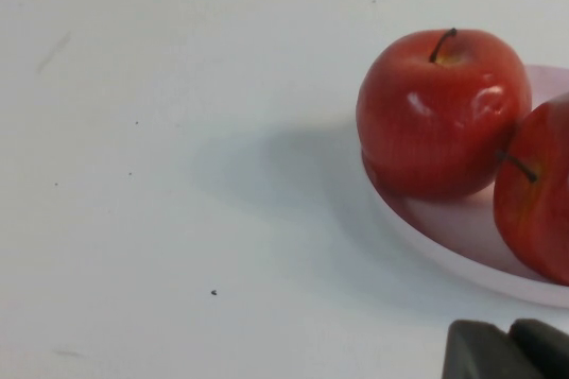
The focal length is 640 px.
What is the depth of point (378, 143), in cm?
30.6
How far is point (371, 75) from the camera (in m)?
0.31
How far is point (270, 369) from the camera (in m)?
0.26
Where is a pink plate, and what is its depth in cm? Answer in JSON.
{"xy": [453, 234], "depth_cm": 30.9}
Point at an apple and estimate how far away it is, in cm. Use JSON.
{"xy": [444, 96], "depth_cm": 27.9}
